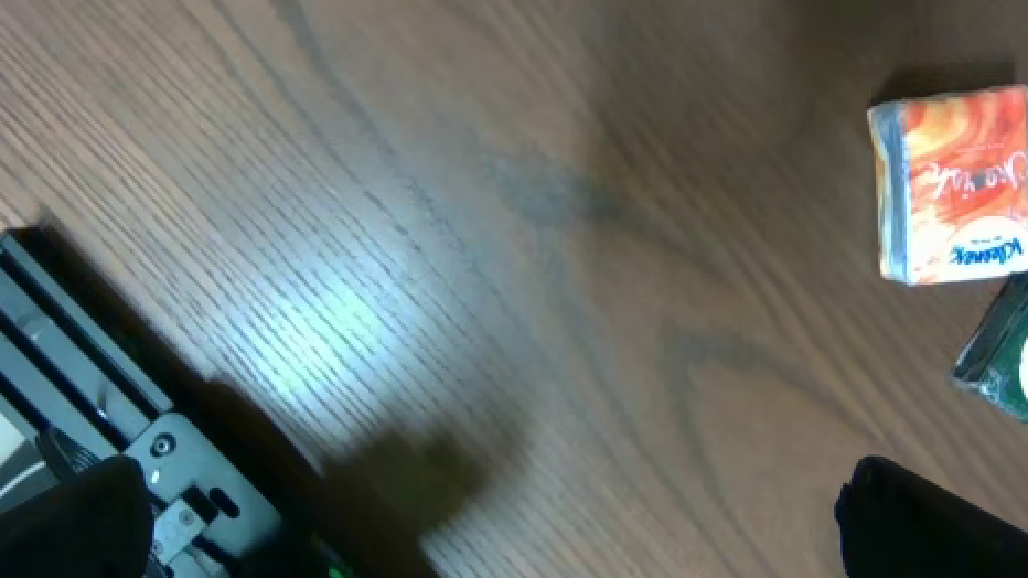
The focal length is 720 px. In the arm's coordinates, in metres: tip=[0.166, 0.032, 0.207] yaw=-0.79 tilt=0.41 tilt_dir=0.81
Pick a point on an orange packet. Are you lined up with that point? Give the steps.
Orange packet: pixel (951, 137)
Spot straight below the gripper: (492, 300)
Offset right in the image ≈ 0.175 m
Offset up in the image ≈ 0.069 m
Image right, in the arm's axes = (cos(yaw), sin(yaw)) = (cos(-0.79), sin(-0.79)) = (0.704, -0.710)
Image up, in the arm's axes = (-sin(yaw), cos(yaw)) = (0.710, 0.704)
Move = offset right * image right + offset up * image up = 0.175 * (0.704, -0.710) + 0.069 * (0.710, 0.704) = (0.172, -0.076) m
Target = tip + move = (0.166, 0.032) + (0.172, -0.076) = (0.338, -0.044) m
Distance to move = sqrt(0.172^2 + (-0.076)^2) = 0.188 m
Lined up (within 0.02 m)? 0.188 >= 0.02, so no
